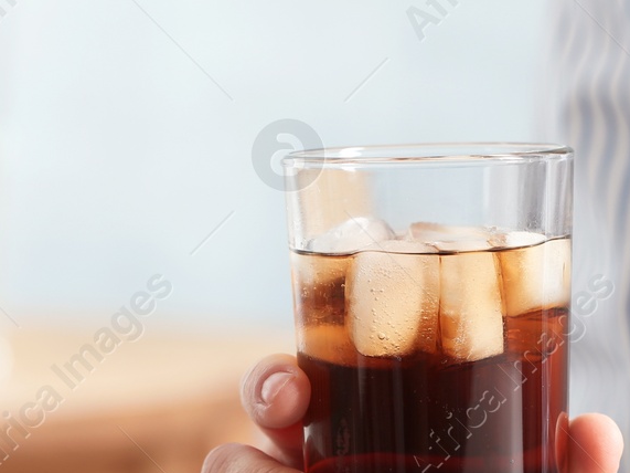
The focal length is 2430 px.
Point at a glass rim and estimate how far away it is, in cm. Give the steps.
Position in the image: (424, 154)
Opposite edges: (283, 161), (568, 150)
Apparent size = √((568 − 283)² + (161 − 150)²) = 285 px
True size ≈ 7.0 cm
Depth = focal length × true size ÷ apparent size = 2430 × 7.0 ÷ 285 = 59.7 cm
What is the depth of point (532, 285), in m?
0.600
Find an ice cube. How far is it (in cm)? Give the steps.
Position in the image: (394, 297)
Opposite edges: (380, 356), (404, 241)
Apparent size = √((404 − 380)² + (356 − 241)²) = 117 px
True size ≈ 2.9 cm
Depth = focal length × true size ÷ apparent size = 2430 × 2.9 ÷ 117 = 60.2 cm
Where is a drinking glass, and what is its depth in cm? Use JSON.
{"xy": [441, 424], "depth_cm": 59.7}
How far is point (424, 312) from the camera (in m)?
0.592
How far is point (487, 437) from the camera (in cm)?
60.0
